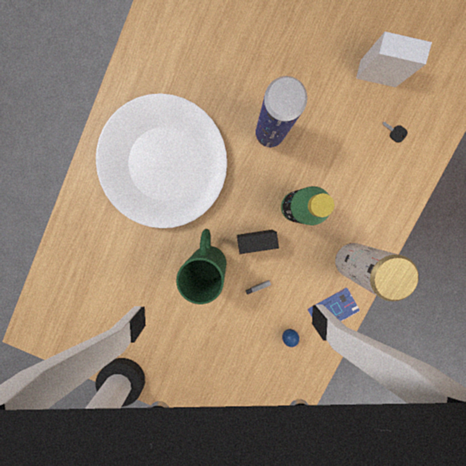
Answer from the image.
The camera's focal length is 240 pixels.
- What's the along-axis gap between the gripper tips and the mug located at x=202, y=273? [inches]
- 11.5in
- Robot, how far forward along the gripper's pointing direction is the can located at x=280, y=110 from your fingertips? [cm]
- 16.7cm
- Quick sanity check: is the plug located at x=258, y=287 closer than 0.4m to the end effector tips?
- yes
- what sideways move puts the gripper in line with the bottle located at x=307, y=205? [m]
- right: 0.106m
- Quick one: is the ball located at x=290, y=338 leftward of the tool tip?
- no
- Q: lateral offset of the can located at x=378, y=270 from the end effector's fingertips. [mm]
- right: 202mm
